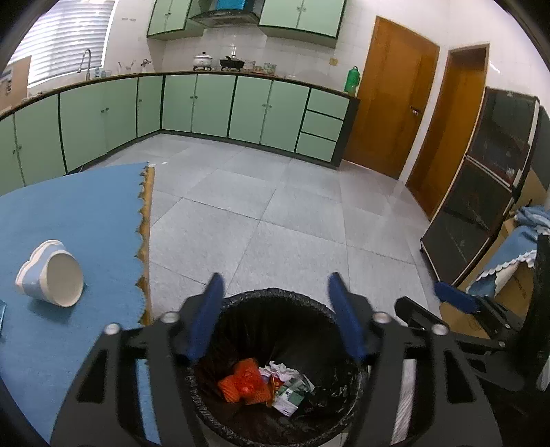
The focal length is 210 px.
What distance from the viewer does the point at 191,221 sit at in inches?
39.37

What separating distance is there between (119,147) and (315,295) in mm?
2192

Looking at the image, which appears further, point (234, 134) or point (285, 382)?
point (234, 134)

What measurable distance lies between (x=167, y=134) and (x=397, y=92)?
2836 millimetres

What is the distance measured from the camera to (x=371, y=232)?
1266mm

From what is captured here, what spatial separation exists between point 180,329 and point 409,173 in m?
2.914

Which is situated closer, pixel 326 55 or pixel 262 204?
pixel 262 204

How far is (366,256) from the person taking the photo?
1.062 meters

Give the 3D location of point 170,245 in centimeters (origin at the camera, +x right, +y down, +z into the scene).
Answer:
(-47.2, 8.4, 84.4)

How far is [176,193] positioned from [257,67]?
5.214ft

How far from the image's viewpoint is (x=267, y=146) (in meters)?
2.050

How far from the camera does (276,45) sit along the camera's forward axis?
1814 mm

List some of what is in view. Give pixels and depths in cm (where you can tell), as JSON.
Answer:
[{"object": "black liner", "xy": [275, 299], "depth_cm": 41.1}, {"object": "white bowl", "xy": [52, 272]}, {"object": "dark glass cabinet", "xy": [481, 182]}, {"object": "blue cloth", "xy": [69, 220]}, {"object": "small green-and-white carton", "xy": [290, 395], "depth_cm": 38.5}, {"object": "orange net bag", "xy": [242, 382]}]

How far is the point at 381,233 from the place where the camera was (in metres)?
1.285

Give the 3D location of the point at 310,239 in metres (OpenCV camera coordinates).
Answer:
(0.170, 0.068, 1.083)

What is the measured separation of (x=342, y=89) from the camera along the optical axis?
200.2 centimetres

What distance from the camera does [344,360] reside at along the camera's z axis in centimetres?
34.6

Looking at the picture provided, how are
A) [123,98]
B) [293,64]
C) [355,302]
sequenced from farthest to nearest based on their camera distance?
1. [293,64]
2. [123,98]
3. [355,302]
